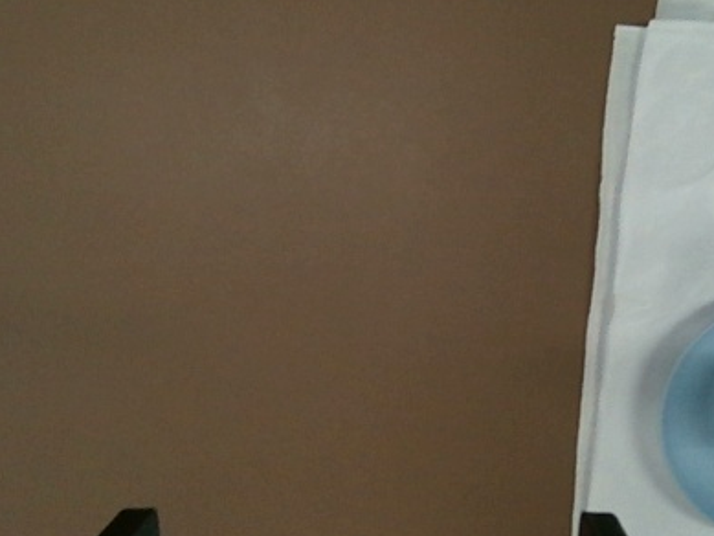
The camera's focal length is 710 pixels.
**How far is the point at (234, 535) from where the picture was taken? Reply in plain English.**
The point at (234, 535) appears at a camera distance of 61.2 centimetres.

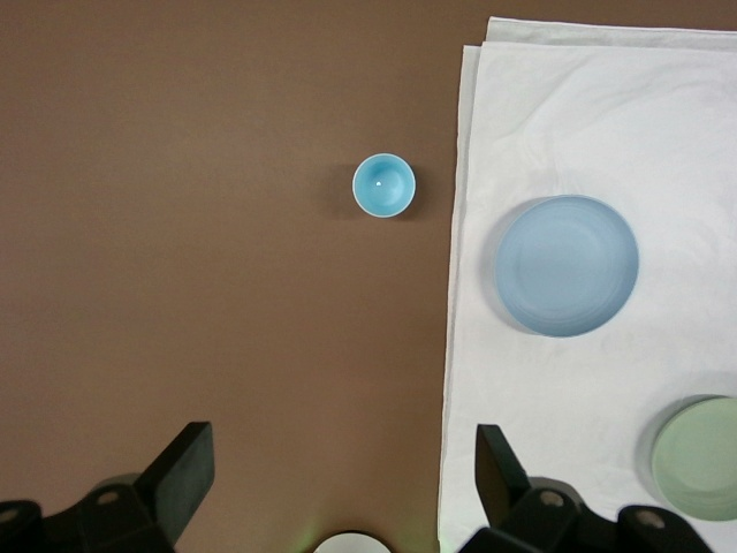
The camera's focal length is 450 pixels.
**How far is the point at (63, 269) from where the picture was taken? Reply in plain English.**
The point at (63, 269) appears at a camera distance of 64.3 centimetres.

